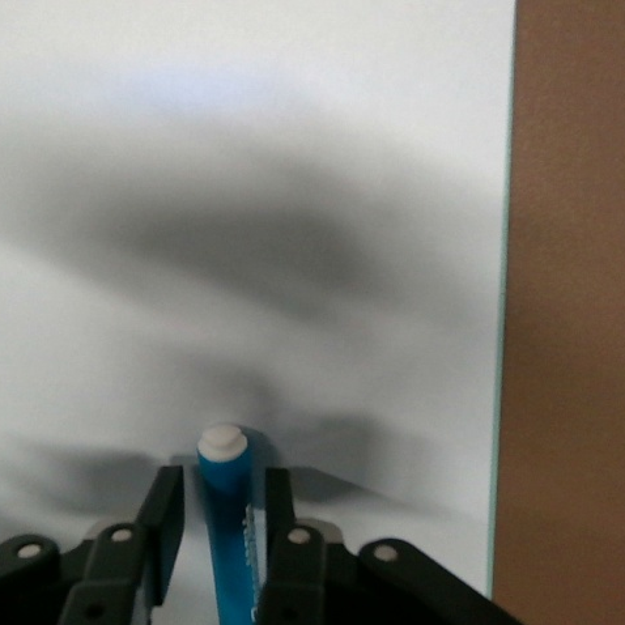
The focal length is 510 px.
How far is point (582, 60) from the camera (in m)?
0.129
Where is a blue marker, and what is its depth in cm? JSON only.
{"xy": [224, 450], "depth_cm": 15.0}
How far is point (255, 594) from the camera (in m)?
0.167
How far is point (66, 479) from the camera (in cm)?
16.9
